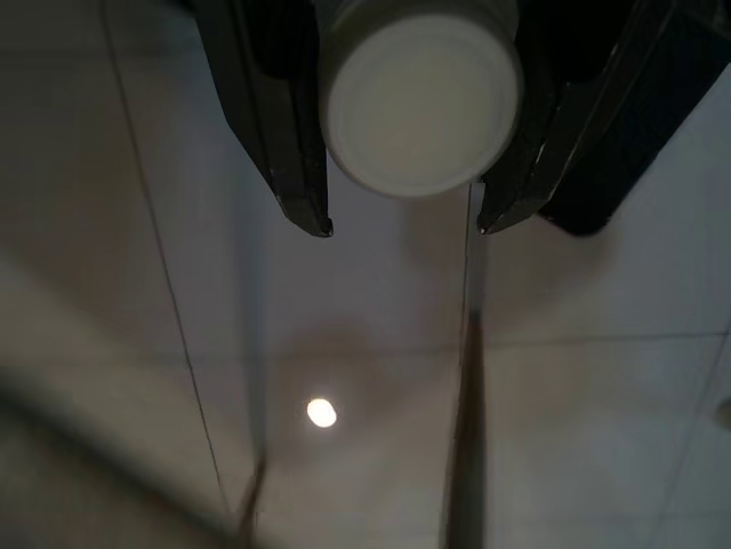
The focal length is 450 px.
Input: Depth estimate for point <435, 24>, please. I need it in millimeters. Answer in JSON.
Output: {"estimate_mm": 66}
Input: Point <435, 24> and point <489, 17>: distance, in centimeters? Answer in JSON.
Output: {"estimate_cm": 0.8}
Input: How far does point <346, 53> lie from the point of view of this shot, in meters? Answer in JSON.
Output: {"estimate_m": 0.075}
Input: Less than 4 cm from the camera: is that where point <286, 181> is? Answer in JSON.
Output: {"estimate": false}
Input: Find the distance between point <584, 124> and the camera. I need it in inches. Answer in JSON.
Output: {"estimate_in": 2.8}
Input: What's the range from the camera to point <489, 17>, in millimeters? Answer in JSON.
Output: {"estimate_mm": 63}
